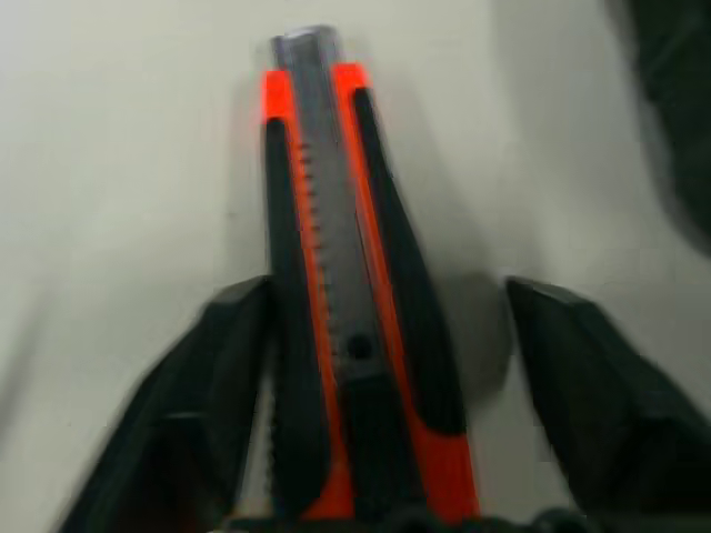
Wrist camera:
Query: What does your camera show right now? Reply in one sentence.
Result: An orange and black utility knife lies on a pale surface between two dark gripper fingers, with part of another dark object at the upper right.
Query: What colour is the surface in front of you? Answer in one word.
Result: White
Query: How distant is the surface at (283, 117) from the orange-black utility knife @ (353, 299)? Give it in cm.
Result: 5.1
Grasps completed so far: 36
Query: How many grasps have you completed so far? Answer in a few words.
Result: 36 grasps
Query: What's the 3D distance the surface at (453, 375) to the surface at (393, 251)? Give it in cm.
Result: 2.8
